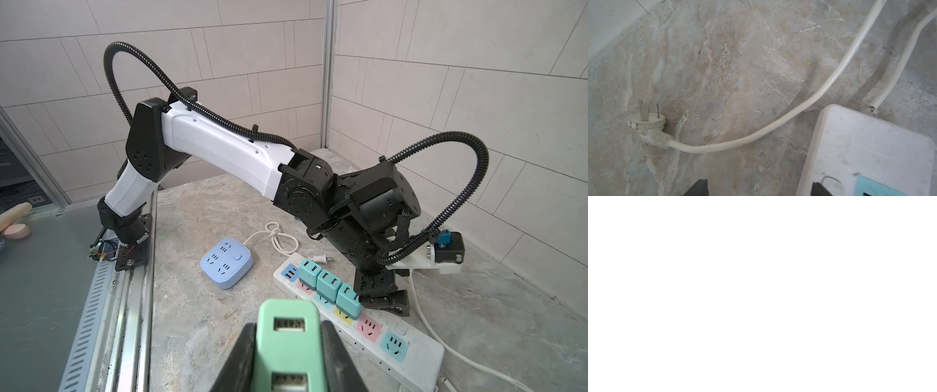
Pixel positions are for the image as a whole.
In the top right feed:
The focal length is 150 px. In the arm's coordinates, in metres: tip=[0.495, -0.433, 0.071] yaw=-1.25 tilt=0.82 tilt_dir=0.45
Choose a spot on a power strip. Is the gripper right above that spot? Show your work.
Power strip: pixel (867, 150)
Spot straight below the gripper: (767, 173)
Error right in the image ≈ 0.078 m
Error up in the image ≈ 0.018 m
Image right, in the arm's axes = (cos(yaw), sin(yaw)) = (cos(-1.25), sin(-1.25)) = (0.315, -0.949)
Image up, in the arm's axes = (-sin(yaw), cos(yaw)) = (0.949, 0.315)
Move = error right × image right + error up × image up = 0.078 × (0.315, -0.949) + 0.018 × (0.949, 0.315) = (0.042, -0.068) m
Target = tip + move = (0.495, -0.433) + (0.042, -0.068) = (0.537, -0.501) m
Length of the move = √(0.042² + (-0.068)²) = 0.080 m
Lined up (within 0.02 m)? 0.080 ≥ 0.02, so no
